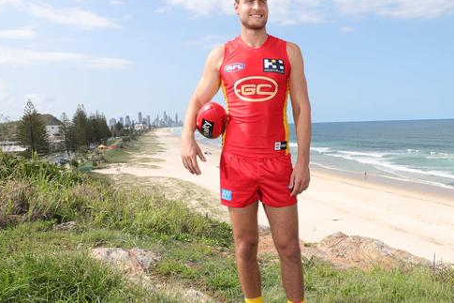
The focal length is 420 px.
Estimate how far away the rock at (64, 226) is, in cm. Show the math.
Edges: (53, 228), (77, 224)
True size ≈ 35.6 cm
Size in the image = √((77 - 53)² + (228 - 224)²) = 24 px
Depth = focal length · true size / size in the image = 420 · 35.6 / 24 = 623.0 cm
